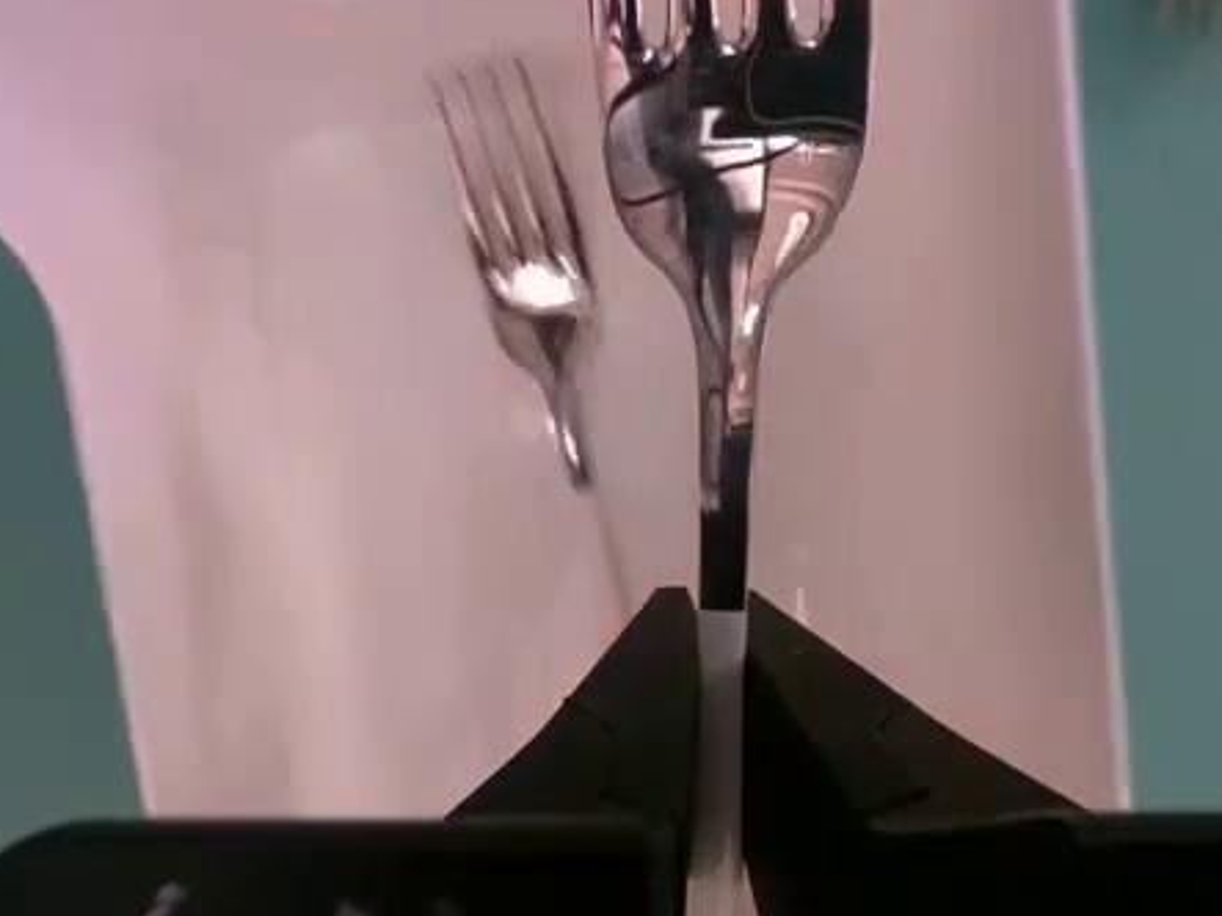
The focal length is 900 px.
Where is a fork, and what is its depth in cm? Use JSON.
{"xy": [517, 208], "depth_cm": 17.6}
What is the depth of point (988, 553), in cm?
17.9
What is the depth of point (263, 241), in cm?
18.1
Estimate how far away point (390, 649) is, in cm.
18.6
